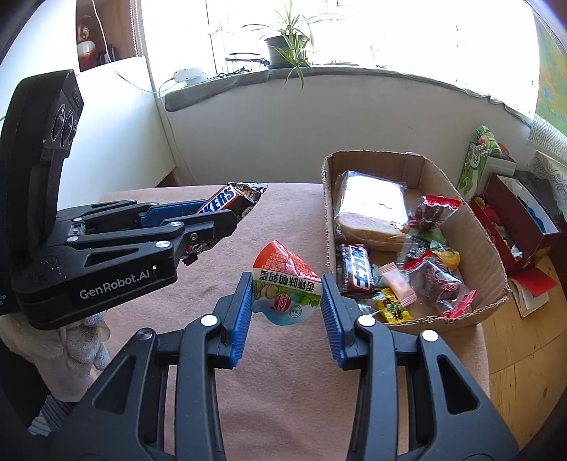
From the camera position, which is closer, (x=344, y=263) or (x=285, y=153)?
(x=344, y=263)

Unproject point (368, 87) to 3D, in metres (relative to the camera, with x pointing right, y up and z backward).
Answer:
(0.255, 0.414, -0.534)

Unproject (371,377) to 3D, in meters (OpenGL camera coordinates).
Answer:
(0.025, -0.045, -0.048)

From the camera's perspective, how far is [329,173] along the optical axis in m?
0.309

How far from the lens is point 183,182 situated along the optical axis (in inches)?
35.16

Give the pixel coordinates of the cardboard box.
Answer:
[492, 248]

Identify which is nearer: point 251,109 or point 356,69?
point 356,69

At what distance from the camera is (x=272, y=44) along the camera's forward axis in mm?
514

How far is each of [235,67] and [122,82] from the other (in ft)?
2.722

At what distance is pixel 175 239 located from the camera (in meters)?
0.100

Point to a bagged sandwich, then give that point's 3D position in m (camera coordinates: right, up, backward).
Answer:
(368,209), at (0.093, 0.016, -0.231)

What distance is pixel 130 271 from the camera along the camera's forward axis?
0.222ft

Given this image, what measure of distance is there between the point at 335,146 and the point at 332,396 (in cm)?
69.1

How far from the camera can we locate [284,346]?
6.84 inches

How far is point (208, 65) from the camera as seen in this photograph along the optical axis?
41.61 inches

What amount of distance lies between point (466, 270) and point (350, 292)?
0.488 feet

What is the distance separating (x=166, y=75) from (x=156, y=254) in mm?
962

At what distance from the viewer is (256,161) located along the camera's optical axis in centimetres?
76.9

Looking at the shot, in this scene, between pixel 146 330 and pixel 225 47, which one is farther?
pixel 225 47
